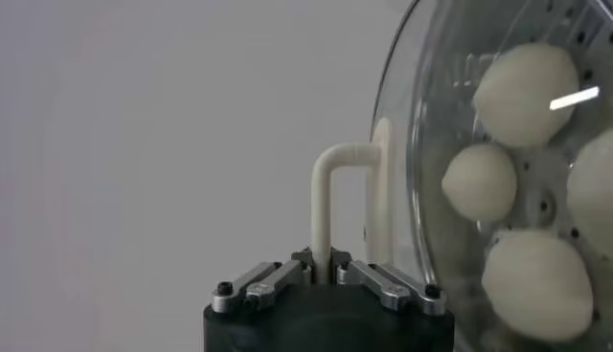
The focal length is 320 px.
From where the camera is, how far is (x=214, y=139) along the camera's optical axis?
56.0 cm

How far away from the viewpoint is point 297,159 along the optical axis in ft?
1.800

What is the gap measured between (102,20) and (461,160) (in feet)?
2.229

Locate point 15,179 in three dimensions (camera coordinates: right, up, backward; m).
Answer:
(-0.502, 0.003, -0.541)

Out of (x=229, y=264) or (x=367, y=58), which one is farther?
(x=367, y=58)

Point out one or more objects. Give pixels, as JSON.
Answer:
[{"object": "handle", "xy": [324, 202]}]

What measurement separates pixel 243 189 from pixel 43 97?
1.347 ft

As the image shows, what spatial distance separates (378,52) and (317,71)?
12.1 cm

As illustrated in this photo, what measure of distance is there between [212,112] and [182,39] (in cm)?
15.9

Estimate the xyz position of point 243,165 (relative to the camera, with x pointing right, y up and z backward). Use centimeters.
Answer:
(-10.9, 2.6, -54.8)

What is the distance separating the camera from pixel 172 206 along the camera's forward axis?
0.538m

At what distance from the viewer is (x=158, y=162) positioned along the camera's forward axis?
0.552m

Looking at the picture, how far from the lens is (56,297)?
0.508 m

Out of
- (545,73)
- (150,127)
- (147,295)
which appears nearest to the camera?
(545,73)

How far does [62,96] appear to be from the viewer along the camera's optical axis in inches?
22.57

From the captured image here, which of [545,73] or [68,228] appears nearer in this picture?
[545,73]

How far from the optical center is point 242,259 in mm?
521

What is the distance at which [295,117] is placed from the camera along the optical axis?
1.846 feet
